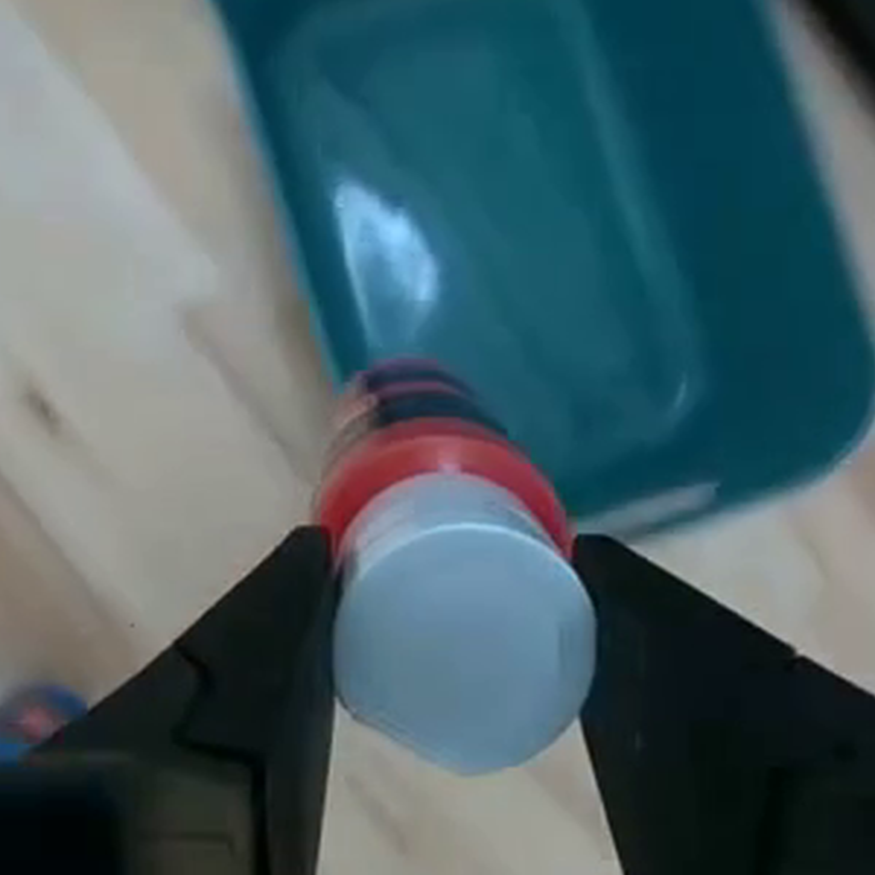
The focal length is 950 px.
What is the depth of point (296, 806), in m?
0.07
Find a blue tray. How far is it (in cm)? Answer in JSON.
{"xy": [564, 234], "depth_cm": 32.7}
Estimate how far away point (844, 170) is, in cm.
34.0
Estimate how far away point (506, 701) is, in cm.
9.4
